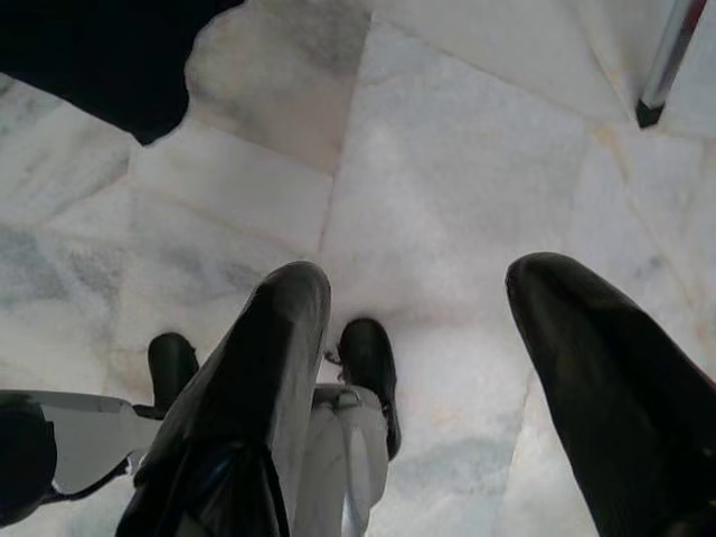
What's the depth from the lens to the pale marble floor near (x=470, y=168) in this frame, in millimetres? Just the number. 615
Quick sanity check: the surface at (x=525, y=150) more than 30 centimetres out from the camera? Yes.
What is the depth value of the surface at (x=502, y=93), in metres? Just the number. 0.610
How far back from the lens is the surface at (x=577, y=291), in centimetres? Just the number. 7.9
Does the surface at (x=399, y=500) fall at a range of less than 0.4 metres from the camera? No.
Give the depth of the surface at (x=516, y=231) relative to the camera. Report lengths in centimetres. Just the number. 61.3
